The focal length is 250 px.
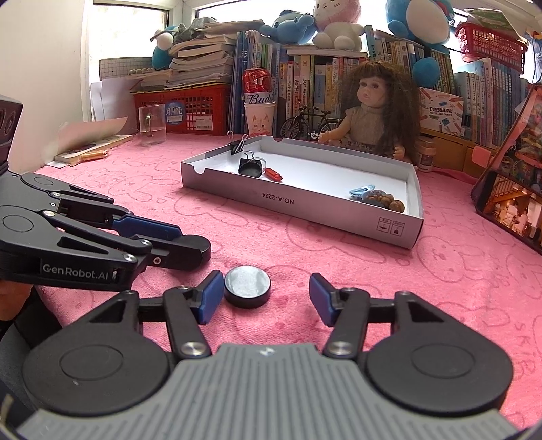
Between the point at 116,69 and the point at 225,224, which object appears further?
the point at 116,69

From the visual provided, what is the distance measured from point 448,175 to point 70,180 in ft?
2.603

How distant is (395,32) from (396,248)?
56.5 cm

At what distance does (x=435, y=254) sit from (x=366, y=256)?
8.3 cm

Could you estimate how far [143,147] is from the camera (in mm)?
568

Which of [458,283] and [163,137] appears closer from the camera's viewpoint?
[458,283]

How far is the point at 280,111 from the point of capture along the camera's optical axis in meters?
0.631

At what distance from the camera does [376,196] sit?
306 mm

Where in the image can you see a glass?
(151,125)

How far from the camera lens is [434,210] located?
308 mm

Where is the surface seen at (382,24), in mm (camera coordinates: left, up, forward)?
(-309, 515, 481)

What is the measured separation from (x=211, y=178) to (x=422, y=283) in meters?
0.258

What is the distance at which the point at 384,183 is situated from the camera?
376 mm

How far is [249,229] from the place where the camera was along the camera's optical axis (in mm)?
248

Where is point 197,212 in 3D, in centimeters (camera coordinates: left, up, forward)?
(7.9, 0.4, 27.6)

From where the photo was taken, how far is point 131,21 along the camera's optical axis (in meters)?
0.614

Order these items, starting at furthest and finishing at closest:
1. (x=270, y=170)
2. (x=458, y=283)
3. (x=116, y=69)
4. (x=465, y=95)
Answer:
(x=116, y=69) → (x=465, y=95) → (x=270, y=170) → (x=458, y=283)

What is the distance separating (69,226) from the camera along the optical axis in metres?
0.106
